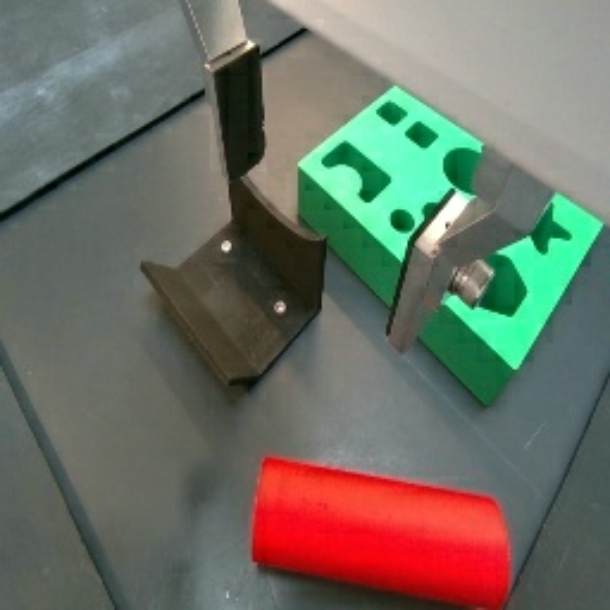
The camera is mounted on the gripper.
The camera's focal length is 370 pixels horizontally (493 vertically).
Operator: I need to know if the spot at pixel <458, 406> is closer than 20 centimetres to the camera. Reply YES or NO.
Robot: NO
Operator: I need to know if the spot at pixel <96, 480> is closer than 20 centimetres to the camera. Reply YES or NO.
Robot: NO
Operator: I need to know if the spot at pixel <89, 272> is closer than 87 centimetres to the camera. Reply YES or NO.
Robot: YES
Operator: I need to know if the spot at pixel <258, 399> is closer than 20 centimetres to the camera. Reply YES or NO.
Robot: NO
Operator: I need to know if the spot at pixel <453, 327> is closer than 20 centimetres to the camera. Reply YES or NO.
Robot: NO
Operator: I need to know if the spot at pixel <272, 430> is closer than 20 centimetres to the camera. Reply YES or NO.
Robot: NO
